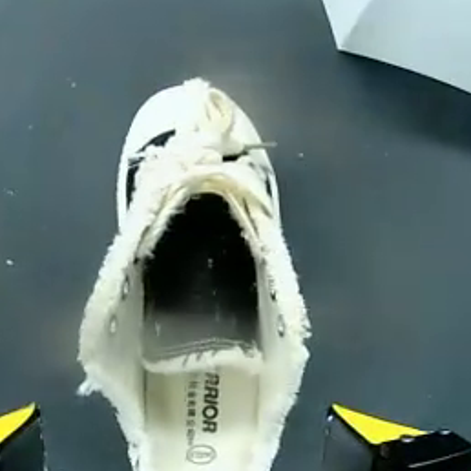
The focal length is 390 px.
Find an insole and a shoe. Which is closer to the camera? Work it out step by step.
Insole: pixel (199, 413), depth ~ 20.5 cm
Shoe: pixel (196, 316), depth ~ 16.6 cm
Depths: 16.6 < 20.5
Closer: shoe
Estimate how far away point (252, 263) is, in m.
0.172
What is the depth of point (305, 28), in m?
0.286
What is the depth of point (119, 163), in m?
0.249
